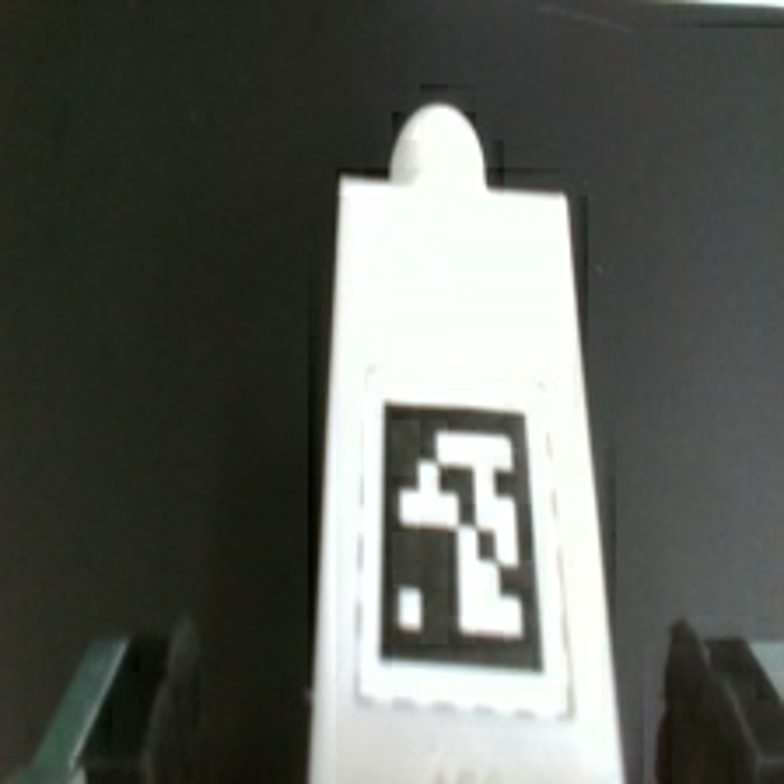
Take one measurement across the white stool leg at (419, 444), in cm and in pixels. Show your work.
Real size: about 3.5 cm
Edge pixels: (327, 444), (589, 444)
Size in the image = 589 - 327 = 262 px
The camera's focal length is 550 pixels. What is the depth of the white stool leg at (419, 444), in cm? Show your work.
Depth = focal length * real size / size in the image = 550 * 3.5 / 262 = 7.3 cm
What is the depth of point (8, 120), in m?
0.132
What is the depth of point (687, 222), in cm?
13.0
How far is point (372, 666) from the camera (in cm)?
6.4
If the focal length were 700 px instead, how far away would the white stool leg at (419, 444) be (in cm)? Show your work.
Depth = focal length * real size / size in the image = 700 * 3.5 / 262 = 9.4 cm
